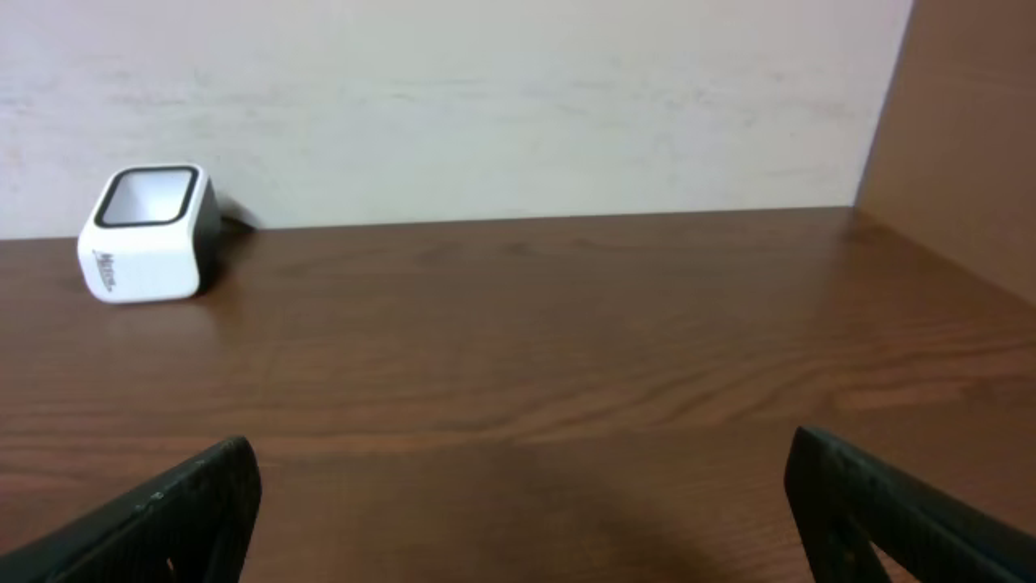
The scanner measures 12.5 centimetres across.
The actual distance between the brown side panel @ column 963, row 130 and the scanner @ column 148, row 235 is close to 74.6 centimetres.
